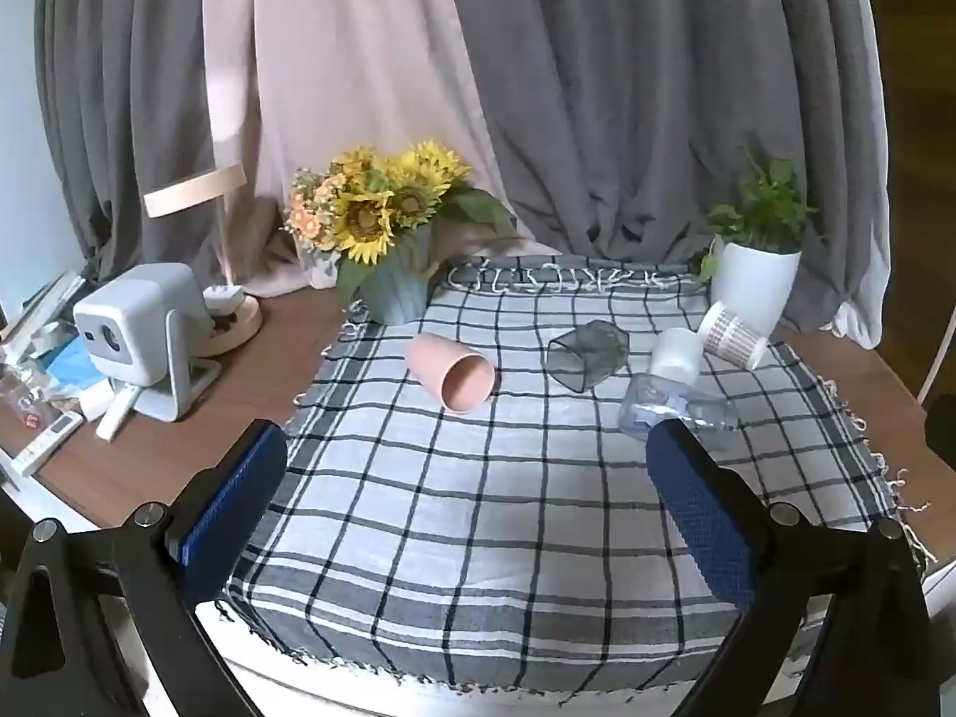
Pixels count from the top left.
Along its longest axis, the pink cup at (437, 365) measures 11.4 centimeters.
The camera sees the pink cup at (437, 365) at a depth of 48.2 centimeters.
Measured across, the pink cup at (437, 365) comes to 6.5 centimeters.
Along the camera's viewing axis, the projector at (141, 326) is 42.4 centimeters out.
